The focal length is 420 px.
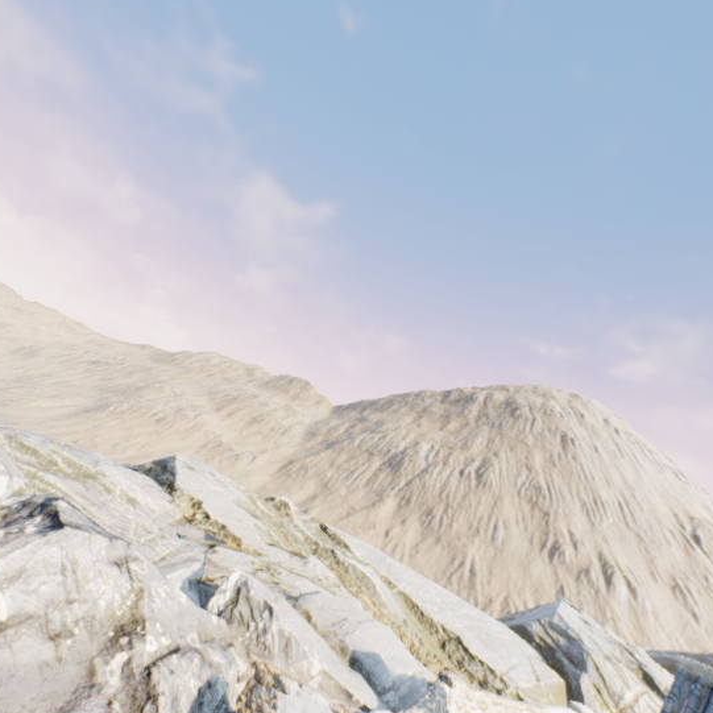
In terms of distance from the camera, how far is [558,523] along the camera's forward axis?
186 ft

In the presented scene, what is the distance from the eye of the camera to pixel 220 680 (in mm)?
8986

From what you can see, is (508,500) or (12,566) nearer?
(12,566)

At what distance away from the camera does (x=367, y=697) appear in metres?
11.0

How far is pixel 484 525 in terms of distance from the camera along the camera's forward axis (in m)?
55.7

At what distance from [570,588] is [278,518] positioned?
41.7 m

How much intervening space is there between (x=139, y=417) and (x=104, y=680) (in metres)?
77.4

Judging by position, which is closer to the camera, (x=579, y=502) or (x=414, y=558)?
(x=414, y=558)

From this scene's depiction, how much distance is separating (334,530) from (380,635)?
26.7 ft

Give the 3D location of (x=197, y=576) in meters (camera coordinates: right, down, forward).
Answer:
(-5.10, 7.11, 13.75)

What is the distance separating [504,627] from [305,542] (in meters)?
11.2

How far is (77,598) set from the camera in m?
8.02

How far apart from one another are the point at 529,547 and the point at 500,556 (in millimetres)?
4785

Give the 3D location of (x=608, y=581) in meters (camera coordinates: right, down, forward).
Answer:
(28.48, 25.64, 47.87)

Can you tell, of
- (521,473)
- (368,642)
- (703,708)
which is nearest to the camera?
(703,708)

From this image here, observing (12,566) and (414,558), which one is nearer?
(12,566)

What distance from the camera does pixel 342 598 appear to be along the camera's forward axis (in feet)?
47.4

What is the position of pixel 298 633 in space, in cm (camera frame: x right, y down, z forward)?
(-148, 716, 1103)

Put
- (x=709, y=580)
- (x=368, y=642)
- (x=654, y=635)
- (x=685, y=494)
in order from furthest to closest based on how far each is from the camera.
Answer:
(x=685, y=494), (x=709, y=580), (x=654, y=635), (x=368, y=642)

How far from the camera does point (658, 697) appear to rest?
67.2 feet

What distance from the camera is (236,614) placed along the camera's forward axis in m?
10.8

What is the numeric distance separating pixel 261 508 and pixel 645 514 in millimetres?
65075

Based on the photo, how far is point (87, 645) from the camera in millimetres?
7780
